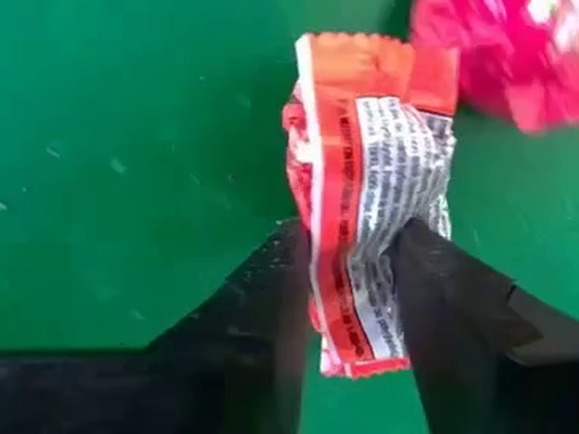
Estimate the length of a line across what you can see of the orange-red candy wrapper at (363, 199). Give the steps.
Real size ≈ 6.4 cm
Edges: (354, 377), (373, 36)
Size in the image = √((373 − 354)² + (377 − 36)²) = 342 px
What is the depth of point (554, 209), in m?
0.12
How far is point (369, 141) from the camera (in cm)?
8.4
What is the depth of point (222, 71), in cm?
10.2
